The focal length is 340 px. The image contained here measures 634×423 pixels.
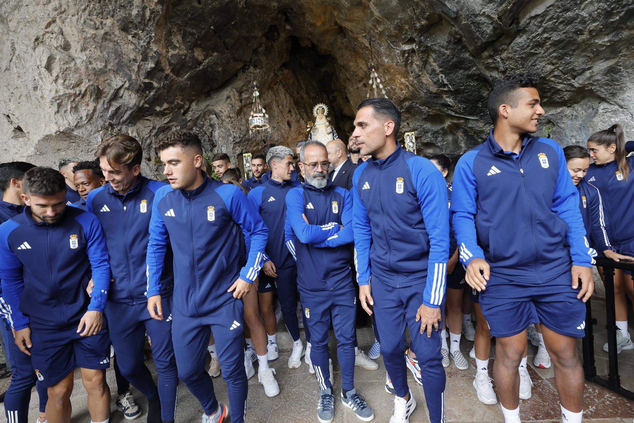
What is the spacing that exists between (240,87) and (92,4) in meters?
3.45

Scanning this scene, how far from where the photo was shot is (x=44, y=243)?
2.16 m

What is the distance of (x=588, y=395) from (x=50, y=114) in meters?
8.42

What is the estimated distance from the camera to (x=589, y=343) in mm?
2666

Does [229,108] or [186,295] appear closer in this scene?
[186,295]

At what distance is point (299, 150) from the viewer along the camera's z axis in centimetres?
414

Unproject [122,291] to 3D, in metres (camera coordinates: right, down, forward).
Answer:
(-1.33, 0.55, 2.34)

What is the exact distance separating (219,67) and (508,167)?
26.1 feet

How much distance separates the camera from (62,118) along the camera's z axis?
6.30 meters

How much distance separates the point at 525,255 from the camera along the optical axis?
186 centimetres

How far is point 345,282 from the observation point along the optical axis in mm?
2524

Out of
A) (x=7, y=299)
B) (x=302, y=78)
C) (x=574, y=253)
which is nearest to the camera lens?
(x=574, y=253)

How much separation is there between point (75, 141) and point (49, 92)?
92 cm

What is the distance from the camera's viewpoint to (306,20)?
28.2 ft

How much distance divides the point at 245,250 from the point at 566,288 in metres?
1.99

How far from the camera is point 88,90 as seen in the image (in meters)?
6.46

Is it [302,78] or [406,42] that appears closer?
[406,42]

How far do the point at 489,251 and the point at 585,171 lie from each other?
1777 millimetres

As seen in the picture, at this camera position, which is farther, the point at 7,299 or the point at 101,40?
the point at 101,40

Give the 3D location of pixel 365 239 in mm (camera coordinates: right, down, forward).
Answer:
(325, 190, 2293)

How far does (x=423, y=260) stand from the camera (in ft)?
6.69

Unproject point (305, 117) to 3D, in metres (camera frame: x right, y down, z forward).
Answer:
(-0.36, -2.86, 10.41)

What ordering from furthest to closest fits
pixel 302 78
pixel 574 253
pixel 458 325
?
pixel 302 78, pixel 458 325, pixel 574 253
